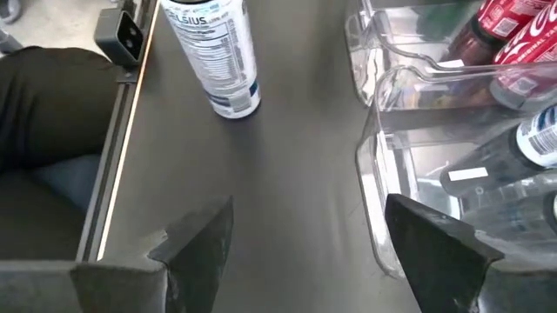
So is the spot at pixel (171, 238) further from the camera than 40mm, would you say? (Y/N)
Answer:
Y
what is distance of the spot at pixel (325, 302) to the camera
Answer:
252mm
What's the camera depth reading for the spot at pixel (262, 210)?
Answer:
284mm
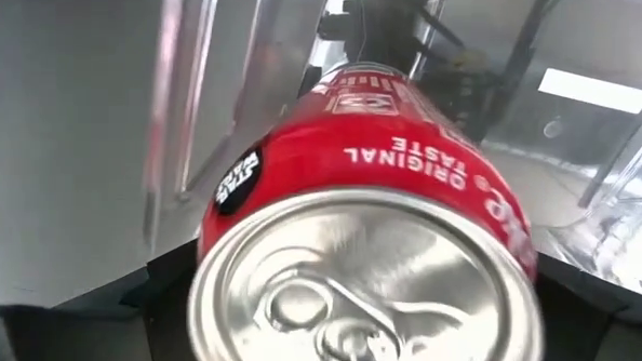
So is the spot at pixel (45, 195) further from the camera than 500mm, would you say? (Y/N)
Answer:
N
what is distance of the spot at pixel (158, 297) to the camera
Answer:
63mm
What's the camera depth reading for the spot at pixel (163, 21)?
Answer:
166mm
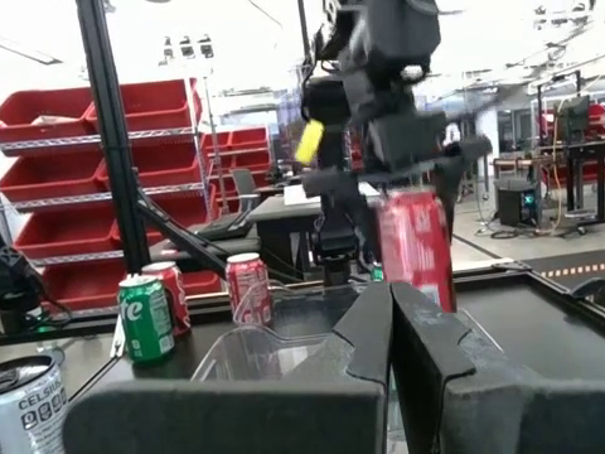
So is the spot at pixel (222, 274) further from the camera than 1100mm, would you say? (Y/N)
Answer:
N
what is distance of the spot at pixel (575, 160) to the camera
Answer:
4421mm
What's the camera depth reading for the spot at pixel (516, 114)?
Answer:
5030mm
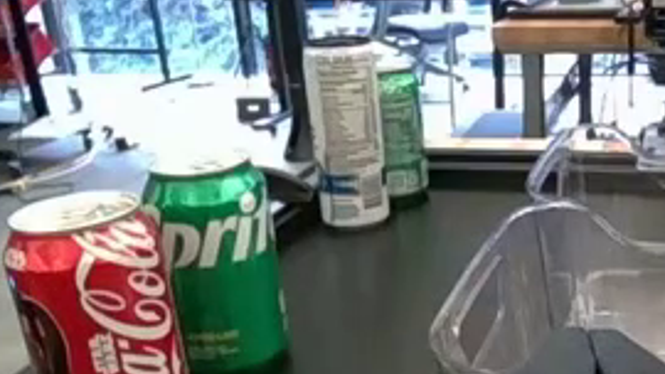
So is the spot at pixel (222, 65) further from the camera than 8000mm, would you say? (Y/N)
Answer:
N
what is distance of the spot at pixel (365, 264) to the camera
Answer:
559mm
What's the camera depth reading for the spot at pixel (222, 35)?
Answer:
4148mm
